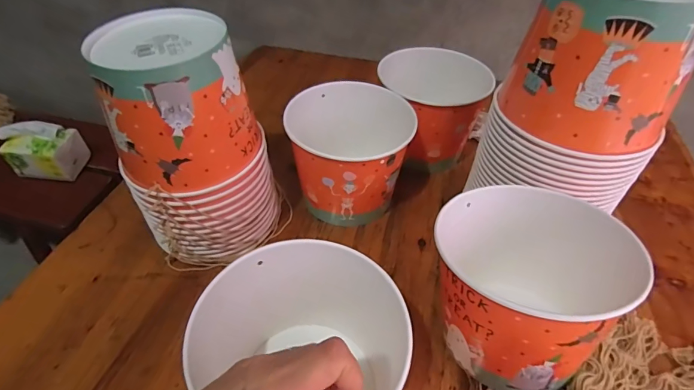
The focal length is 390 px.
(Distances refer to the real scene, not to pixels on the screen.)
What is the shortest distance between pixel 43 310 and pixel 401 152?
17.48 inches

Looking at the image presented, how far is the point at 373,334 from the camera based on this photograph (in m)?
0.40

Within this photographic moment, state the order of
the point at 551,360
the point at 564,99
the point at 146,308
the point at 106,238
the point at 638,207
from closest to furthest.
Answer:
1. the point at 551,360
2. the point at 564,99
3. the point at 146,308
4. the point at 106,238
5. the point at 638,207

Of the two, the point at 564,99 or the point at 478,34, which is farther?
the point at 478,34

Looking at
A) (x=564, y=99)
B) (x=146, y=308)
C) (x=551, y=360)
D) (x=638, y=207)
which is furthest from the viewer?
(x=638, y=207)

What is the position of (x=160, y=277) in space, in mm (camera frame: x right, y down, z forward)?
(-228, 100, 473)

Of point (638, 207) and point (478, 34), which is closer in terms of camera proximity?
point (638, 207)

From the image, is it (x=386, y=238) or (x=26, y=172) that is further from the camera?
(x=26, y=172)

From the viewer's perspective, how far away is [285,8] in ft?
2.76

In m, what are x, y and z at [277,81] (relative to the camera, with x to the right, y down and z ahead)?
(-0.145, -0.236, 0.809)

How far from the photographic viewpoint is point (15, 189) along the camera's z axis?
87.9 centimetres

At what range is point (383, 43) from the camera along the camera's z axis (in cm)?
82.7

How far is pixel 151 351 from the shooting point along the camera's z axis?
412 mm

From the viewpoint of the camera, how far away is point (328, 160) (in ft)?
1.47

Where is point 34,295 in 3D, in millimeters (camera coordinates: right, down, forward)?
(-358, 114, 439)

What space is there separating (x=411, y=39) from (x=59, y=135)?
779 mm

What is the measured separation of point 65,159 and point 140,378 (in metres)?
0.65

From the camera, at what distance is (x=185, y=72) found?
336mm

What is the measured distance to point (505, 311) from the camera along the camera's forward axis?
1.005 feet

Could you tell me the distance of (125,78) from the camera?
325 millimetres

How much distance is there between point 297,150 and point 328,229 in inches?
4.88

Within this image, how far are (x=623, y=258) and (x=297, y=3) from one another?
757 millimetres

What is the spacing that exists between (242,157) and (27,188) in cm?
76.4
